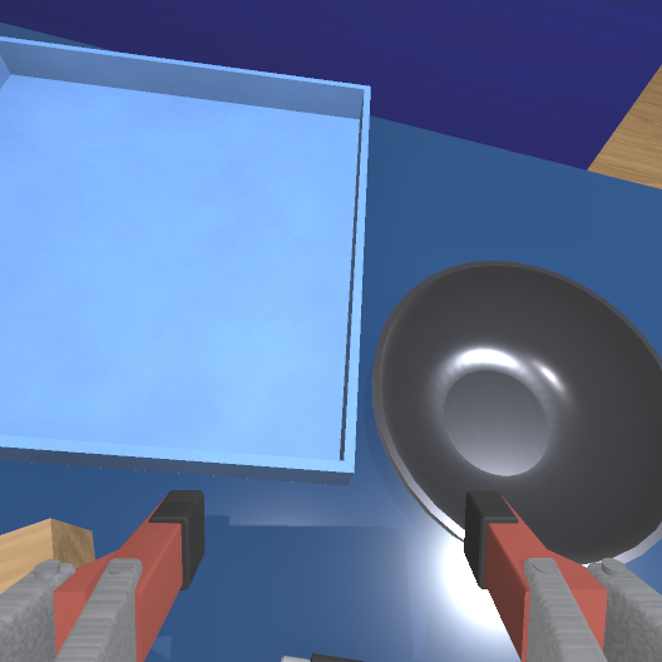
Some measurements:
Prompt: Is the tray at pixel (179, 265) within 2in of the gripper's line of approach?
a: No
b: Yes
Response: a: No

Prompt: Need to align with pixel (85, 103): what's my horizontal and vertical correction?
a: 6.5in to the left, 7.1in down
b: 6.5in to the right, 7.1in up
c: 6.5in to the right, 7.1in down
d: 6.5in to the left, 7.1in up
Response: d: 6.5in to the left, 7.1in up

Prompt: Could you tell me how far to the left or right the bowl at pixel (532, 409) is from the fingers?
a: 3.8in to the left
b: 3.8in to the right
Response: b: 3.8in to the right

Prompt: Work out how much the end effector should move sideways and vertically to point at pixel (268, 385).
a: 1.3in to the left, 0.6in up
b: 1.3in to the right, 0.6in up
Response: a: 1.3in to the left, 0.6in up

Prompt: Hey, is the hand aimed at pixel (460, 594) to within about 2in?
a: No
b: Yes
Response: a: No

